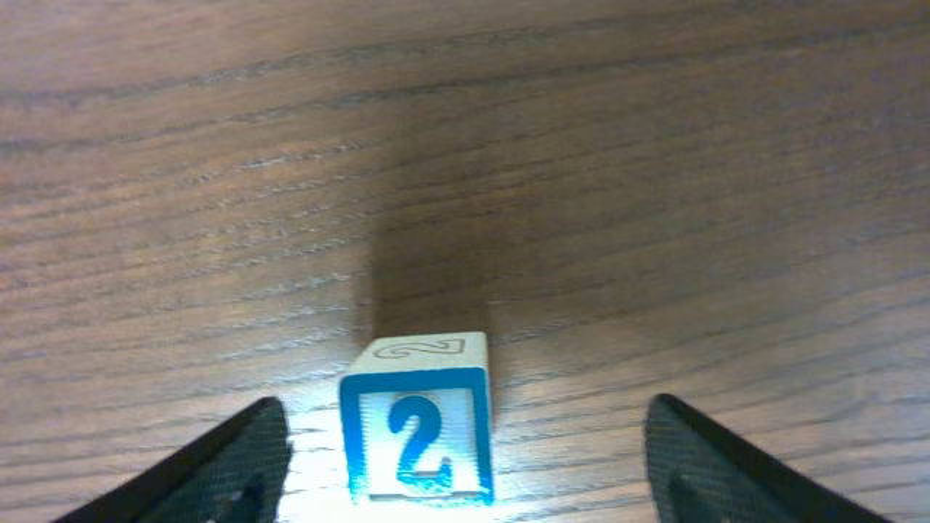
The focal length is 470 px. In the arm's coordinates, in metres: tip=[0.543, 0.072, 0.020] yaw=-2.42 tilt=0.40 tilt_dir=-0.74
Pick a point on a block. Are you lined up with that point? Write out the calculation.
Block: at (414, 394)
Where the gripper would land: (459, 432)
Offset right in the image ~ -0.009 m
Offset up in the image ~ 0.008 m
Image right, in the arm's axes = (cos(yaw), sin(yaw)) = (cos(-2.42), sin(-2.42)) = (-0.751, -0.661)
Image up, in the arm's axes = (-sin(yaw), cos(yaw)) = (0.661, -0.751)
Move = offset right * image right + offset up * image up = -0.009 * (-0.751, -0.661) + 0.008 * (0.661, -0.751) = (0.012, 0.000) m
Goal = tip + move = (0.543, 0.072) + (0.012, 0.000) = (0.555, 0.072) m
Distance to move = sqrt(0.012**2 + 0.000**2) = 0.012 m
Lined up (within 0.02 m)? 0.012 < 0.02, so yes
